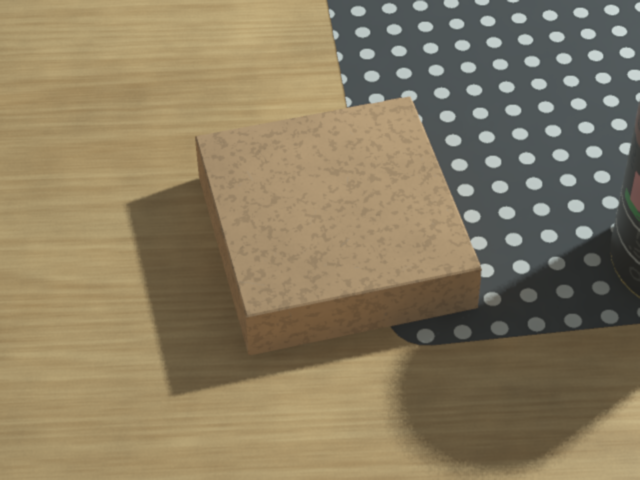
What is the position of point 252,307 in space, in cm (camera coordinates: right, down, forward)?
(-3.0, 3.0, 71.2)

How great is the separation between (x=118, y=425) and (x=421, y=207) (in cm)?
17.4

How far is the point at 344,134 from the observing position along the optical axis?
0.78 metres

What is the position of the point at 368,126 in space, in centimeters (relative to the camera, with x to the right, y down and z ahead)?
(2.4, -5.6, 78.5)

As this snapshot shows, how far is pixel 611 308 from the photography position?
74.9 cm

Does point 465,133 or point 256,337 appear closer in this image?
point 256,337

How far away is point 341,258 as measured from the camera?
2.396 feet

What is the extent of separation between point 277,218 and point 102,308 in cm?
9.3

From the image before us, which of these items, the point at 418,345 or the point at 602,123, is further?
the point at 602,123

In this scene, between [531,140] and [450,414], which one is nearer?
[450,414]

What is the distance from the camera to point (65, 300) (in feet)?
2.48

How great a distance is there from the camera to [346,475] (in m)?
0.69

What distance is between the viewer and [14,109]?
838mm

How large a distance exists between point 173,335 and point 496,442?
0.16 m

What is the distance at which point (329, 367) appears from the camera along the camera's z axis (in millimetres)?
729

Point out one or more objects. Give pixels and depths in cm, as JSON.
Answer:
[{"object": "box", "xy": [335, 225], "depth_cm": 74.3}]

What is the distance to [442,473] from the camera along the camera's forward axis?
69.2cm

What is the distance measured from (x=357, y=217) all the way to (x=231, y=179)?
0.07m
